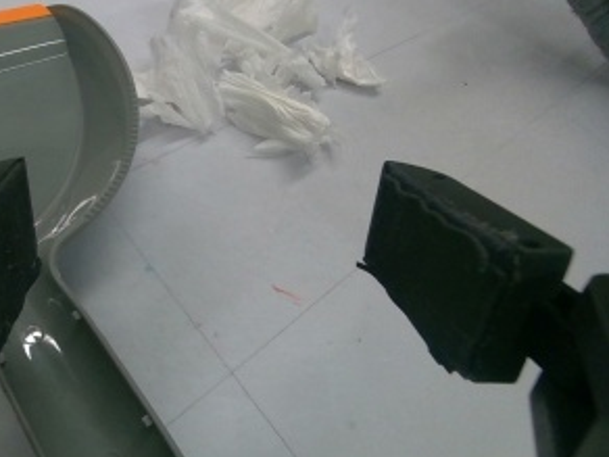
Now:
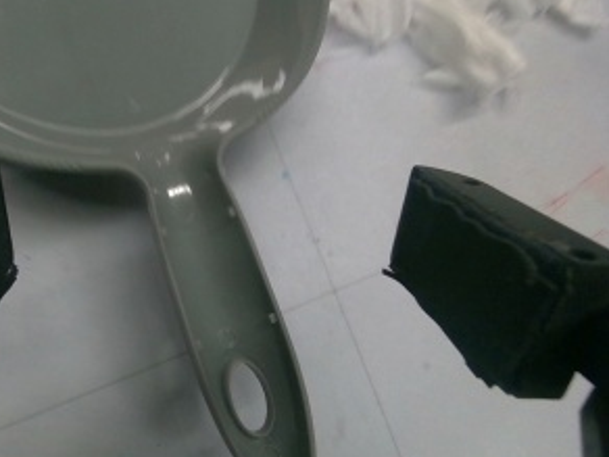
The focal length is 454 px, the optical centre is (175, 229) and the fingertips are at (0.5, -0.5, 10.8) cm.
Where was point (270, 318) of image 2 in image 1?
[144, 421]
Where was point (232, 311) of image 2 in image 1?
[108, 428]
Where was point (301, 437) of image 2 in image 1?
out of view
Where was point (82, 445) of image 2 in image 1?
out of view
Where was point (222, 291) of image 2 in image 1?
[92, 409]
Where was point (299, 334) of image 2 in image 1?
[203, 433]
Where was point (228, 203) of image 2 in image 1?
[72, 307]
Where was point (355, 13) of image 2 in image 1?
[175, 110]
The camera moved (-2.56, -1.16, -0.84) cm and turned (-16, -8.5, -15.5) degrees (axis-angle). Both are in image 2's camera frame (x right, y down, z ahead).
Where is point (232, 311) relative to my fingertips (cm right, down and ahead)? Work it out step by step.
Same point in image 1: (108, 428)
Lens distortion: small
Corrected for the turn = (108, 428) rotated by (16, 8.5, 15.5) degrees = (148, 276)
Parallax in x = 148 - 232 = -84 px
Pixels from centre = 148 - 175 = -27 px
Depth = (focal length * move right - pixels from centre * move ahead) / parallax = (454 * (-2.56) - (-27) * (-0.84)) / (-84) = (-1162.24 - 22.68) / (-84) = -1184.92 / (-84) = 14.1 cm
Right of the camera = (x - centre x) * depth / focal length = (232 - 175) * 14.1 / 454 = 1.8 cm
Down from the camera = (y - centre y) * depth / focal length = (311 - 229) * 14.1 / 454 = 2.5 cm
Offset = (right, down, depth) - fingertips = (1.8, 2.5, 14.1) - (0.5, -0.5, 10.8) = (1.3, 3.0, 3.3) cm
Would the fingertips close on that exact spot? no
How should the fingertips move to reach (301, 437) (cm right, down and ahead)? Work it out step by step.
Same point in image 1: out of view, so can't triangulate
Estimated depth: about 13.7 cm
Right of the camera = (x - centre x) * depth / focal length = (301 - 175) * 13.7 / 454 = 3.8 cm
Down from the camera = (y - centre y) * depth / focal length = (437 - 229) * 13.7 / 454 = 6.3 cm
Offset = (right, down, depth) - fingertips = (3.8, 6.3, 13.7) - (0.5, -0.5, 10.8) = (3.3, 6.8, 2.9) cm
Would the fingertips close on that exact spot? no
